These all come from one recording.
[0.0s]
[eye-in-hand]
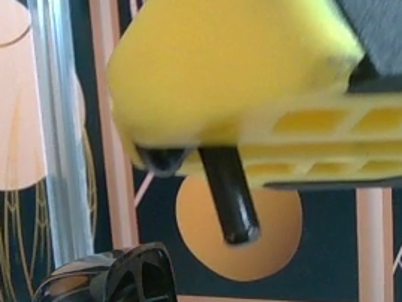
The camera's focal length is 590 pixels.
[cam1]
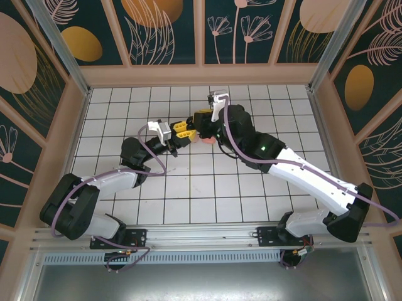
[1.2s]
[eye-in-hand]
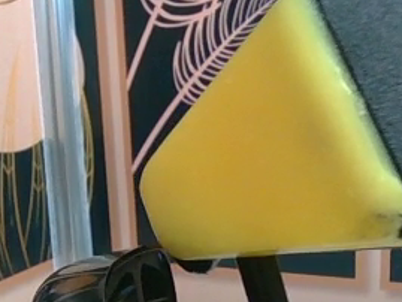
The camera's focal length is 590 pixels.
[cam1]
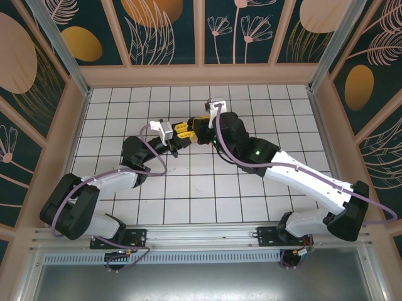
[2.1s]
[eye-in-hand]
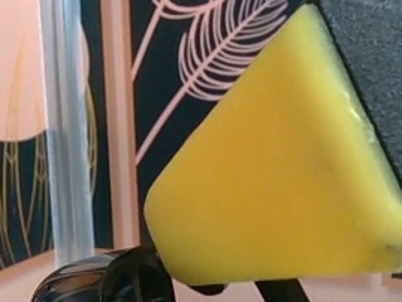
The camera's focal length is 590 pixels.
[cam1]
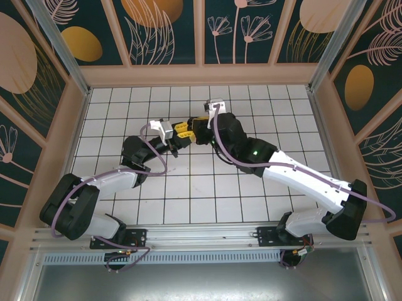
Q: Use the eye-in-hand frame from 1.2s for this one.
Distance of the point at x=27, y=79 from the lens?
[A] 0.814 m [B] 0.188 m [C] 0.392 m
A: [A]
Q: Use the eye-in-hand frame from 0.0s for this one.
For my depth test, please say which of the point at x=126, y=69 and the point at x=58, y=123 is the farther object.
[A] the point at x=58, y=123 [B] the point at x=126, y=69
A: [A]
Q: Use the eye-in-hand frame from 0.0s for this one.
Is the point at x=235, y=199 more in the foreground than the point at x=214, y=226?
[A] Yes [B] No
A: [A]
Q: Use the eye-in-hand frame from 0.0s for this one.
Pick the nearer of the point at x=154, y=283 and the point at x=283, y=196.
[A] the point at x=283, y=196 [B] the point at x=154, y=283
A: [B]
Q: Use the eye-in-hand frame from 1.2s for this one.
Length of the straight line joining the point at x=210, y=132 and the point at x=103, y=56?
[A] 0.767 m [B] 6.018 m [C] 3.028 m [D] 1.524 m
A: [A]
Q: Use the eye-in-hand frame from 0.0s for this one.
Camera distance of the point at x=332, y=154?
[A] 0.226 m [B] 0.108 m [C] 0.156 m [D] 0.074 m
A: [B]
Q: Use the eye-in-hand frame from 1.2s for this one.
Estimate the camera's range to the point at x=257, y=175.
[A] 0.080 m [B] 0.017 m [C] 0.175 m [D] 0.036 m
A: [A]
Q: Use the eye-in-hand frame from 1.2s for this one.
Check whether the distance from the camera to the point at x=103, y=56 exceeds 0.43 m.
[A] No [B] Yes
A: [B]
